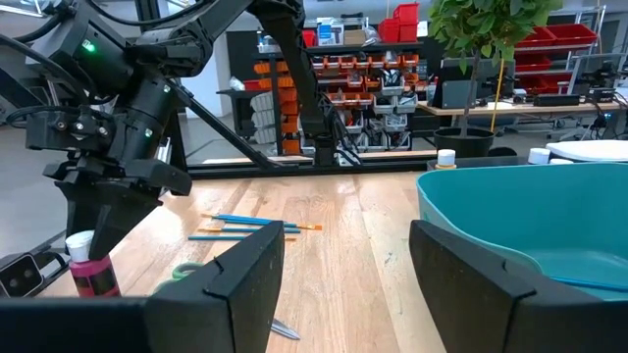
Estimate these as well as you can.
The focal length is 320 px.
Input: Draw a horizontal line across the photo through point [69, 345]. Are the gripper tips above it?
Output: Yes.
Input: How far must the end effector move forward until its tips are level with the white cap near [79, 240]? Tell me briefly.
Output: Still 16.3 cm.
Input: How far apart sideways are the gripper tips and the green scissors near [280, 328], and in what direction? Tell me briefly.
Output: 4.5 cm to the left, more or less.
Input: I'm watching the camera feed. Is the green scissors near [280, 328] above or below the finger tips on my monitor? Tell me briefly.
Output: In the picture, the green scissors near [280, 328] is below the finger tips.
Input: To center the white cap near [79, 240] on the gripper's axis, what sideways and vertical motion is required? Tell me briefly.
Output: Adjust 23.4 cm to the left and 10.5 cm down.
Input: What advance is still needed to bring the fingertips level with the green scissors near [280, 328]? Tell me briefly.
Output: 14.5 cm along the approach axis.
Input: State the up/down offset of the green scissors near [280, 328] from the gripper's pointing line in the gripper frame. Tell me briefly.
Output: Just 19.3 cm down.
